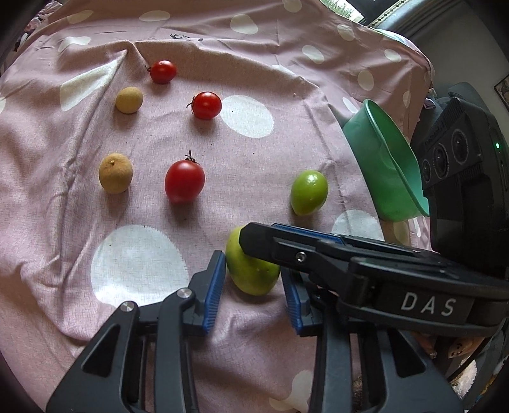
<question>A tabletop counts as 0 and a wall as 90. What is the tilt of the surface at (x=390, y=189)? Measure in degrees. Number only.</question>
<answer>79</answer>
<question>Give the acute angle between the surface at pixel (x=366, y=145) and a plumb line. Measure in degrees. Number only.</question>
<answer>10</answer>
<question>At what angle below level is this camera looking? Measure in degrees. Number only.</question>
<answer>56</answer>
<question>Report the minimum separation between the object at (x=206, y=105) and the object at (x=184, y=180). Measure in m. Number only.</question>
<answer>0.063</answer>
